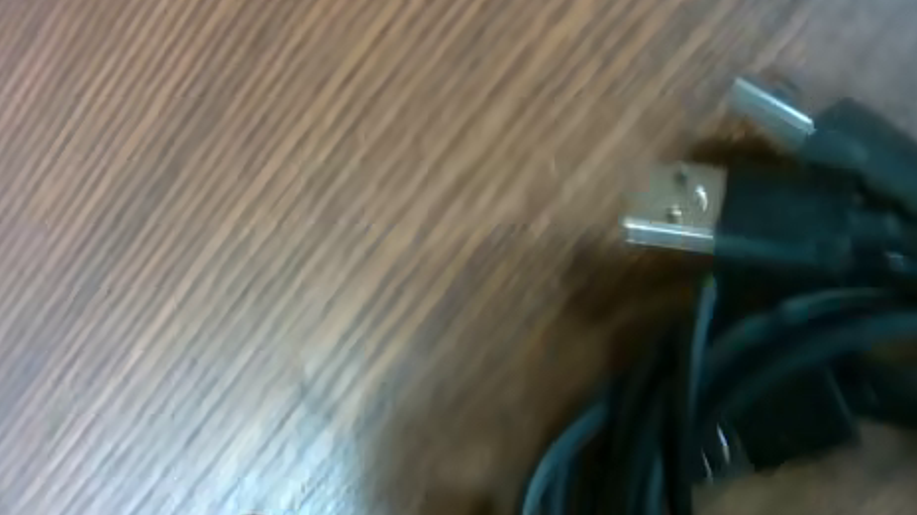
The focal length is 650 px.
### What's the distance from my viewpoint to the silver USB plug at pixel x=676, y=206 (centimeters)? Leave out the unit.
10.8

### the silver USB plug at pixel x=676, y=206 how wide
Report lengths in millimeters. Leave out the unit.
15

